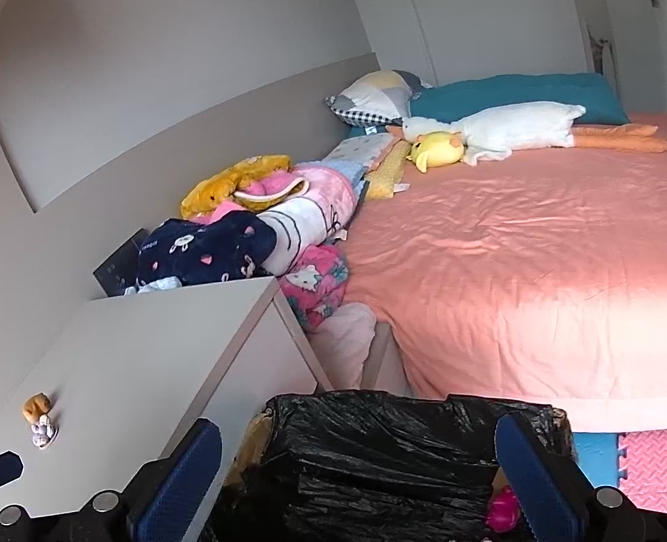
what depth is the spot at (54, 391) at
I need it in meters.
around 0.427 meters
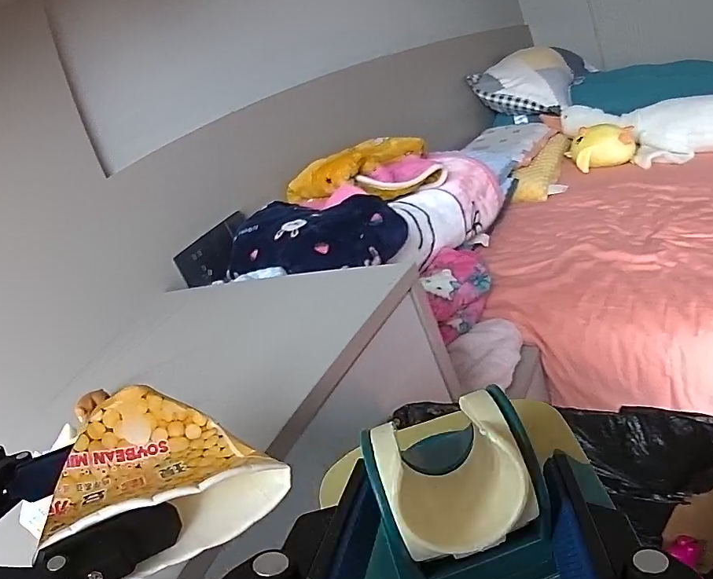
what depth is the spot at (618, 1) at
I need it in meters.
around 2.086 meters
